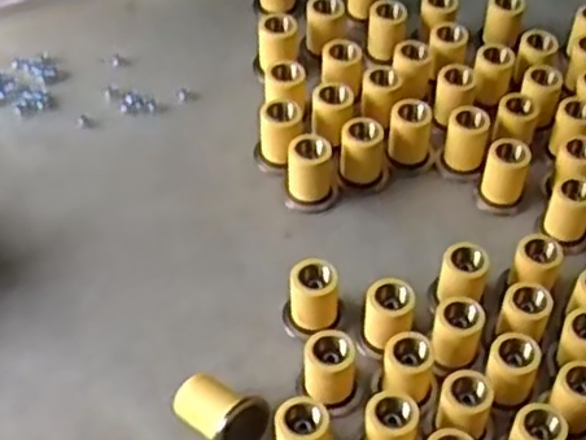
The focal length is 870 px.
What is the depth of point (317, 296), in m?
0.398
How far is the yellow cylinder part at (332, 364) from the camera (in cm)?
38.6
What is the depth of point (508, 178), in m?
0.460
